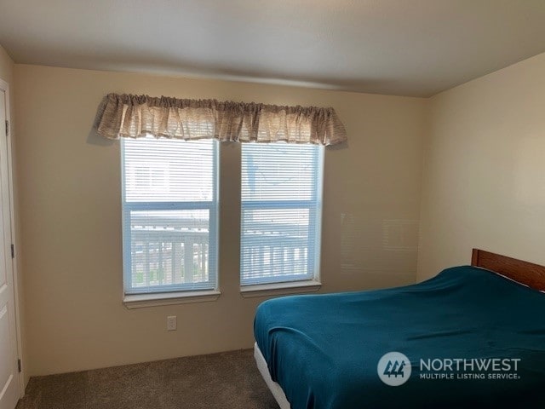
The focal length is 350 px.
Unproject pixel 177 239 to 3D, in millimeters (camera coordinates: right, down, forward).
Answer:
(-801, 298, 2928)

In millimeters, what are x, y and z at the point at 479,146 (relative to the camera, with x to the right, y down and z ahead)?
(1677, -467, 2818)

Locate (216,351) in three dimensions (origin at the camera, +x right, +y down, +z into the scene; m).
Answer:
(-0.49, 1.29, 3.05)

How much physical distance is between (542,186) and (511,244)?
1.57 ft

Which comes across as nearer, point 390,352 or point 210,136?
point 390,352

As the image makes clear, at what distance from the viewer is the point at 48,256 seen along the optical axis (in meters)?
2.61

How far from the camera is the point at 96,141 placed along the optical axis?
2645 mm

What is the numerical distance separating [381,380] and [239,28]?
1888mm

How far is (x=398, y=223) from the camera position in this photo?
11.4ft

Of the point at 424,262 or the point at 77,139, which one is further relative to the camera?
the point at 424,262

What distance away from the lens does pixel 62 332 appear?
8.80ft

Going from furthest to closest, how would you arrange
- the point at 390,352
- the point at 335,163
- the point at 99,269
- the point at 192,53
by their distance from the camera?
the point at 335,163, the point at 99,269, the point at 192,53, the point at 390,352

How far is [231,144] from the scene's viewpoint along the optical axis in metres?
2.92

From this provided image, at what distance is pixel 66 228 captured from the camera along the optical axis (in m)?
2.63

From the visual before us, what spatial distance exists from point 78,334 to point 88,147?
1.46m

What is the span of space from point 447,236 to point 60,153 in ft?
10.8

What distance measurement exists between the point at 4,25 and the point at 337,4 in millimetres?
1753

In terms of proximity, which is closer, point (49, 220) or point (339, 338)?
point (339, 338)

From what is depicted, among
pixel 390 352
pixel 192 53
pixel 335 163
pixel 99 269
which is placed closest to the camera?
pixel 390 352

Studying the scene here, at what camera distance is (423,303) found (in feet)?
7.93

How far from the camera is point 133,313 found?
282 centimetres

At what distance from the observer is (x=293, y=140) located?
3016 mm

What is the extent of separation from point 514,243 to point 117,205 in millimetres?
2982
